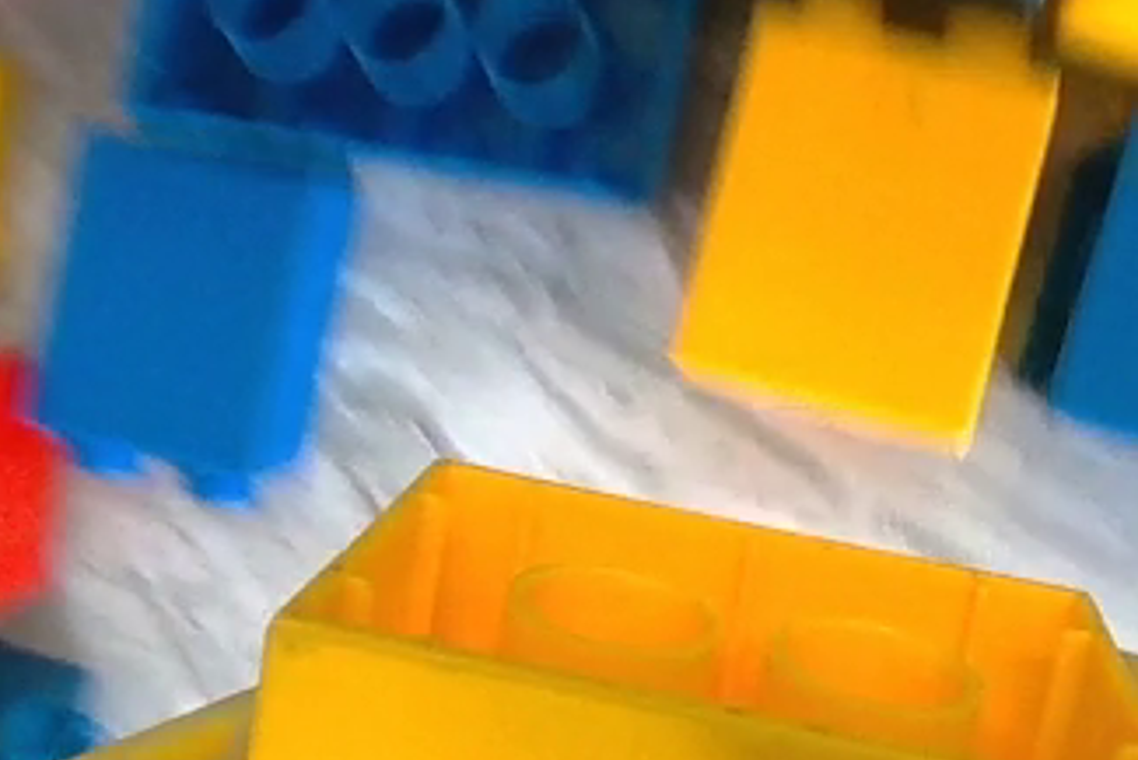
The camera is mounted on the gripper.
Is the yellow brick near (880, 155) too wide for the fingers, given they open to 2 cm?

Yes

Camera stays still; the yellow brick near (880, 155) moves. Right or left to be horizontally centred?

left

